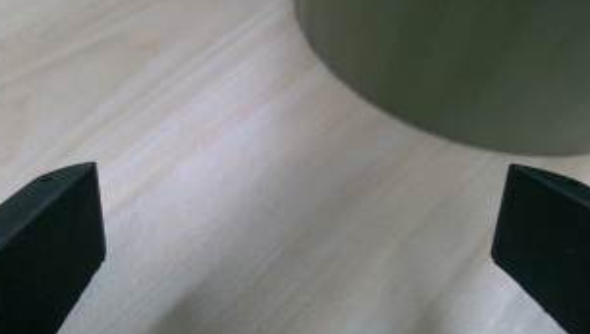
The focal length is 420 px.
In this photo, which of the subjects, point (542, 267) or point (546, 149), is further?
point (546, 149)

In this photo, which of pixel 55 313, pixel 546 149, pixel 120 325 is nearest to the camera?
pixel 55 313

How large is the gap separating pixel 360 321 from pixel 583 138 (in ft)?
0.28

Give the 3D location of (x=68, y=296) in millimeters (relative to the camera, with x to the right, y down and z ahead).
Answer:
(-40, 23, 71)

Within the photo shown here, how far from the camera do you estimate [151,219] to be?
12.7cm

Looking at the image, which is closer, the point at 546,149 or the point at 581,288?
the point at 581,288

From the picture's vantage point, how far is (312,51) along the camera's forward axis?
166 mm

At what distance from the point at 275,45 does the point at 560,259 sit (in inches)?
4.82

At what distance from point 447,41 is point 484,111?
0.090 ft

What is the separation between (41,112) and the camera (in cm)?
14.4

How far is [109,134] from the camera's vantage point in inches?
5.57

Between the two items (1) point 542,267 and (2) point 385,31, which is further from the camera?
(2) point 385,31

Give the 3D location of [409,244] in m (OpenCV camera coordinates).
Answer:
(0.033, 0.023, 0.128)

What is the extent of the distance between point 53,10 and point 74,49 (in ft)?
0.09

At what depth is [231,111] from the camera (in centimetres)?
14.9

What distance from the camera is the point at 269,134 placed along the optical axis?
0.14 meters

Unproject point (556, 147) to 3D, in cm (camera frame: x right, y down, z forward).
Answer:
(8.1, -0.6, 13.7)

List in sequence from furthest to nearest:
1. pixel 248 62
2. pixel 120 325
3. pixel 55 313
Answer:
pixel 248 62 → pixel 120 325 → pixel 55 313

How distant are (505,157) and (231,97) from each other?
0.10m

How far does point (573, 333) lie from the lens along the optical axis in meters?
0.08

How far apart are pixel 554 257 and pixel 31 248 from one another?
0.09 m

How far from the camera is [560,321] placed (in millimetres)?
79

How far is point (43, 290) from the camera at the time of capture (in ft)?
0.21
